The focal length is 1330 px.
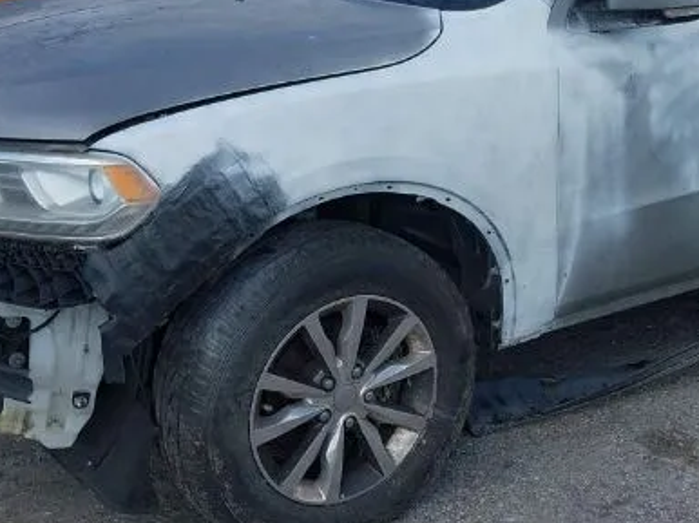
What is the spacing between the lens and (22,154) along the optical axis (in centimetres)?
302

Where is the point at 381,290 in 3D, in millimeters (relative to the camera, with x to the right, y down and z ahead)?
(80, 71, 3326)

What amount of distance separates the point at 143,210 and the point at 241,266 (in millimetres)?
310

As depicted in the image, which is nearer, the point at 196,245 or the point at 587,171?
the point at 196,245

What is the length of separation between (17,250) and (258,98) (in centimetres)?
64

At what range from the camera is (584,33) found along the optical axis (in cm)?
360

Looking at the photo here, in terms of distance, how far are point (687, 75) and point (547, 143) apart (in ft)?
1.85

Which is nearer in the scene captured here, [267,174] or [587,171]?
[267,174]

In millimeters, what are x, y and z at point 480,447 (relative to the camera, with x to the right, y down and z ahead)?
(392, 553, 3980)

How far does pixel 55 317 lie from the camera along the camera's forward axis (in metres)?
3.10

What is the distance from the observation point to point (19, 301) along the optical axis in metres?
3.09

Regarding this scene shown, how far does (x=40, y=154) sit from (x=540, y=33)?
1.36 metres

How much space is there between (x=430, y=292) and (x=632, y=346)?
1511 mm

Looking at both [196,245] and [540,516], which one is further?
[540,516]

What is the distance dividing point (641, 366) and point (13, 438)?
1.92 metres

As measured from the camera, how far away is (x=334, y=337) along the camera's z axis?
11.0ft

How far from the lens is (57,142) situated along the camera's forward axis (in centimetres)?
297

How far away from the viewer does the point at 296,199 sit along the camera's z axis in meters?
3.14

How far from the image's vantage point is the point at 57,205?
3.02m

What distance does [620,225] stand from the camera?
3.77m

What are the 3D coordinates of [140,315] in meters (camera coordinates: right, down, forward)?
(-0.46, 0.12, 3.02)
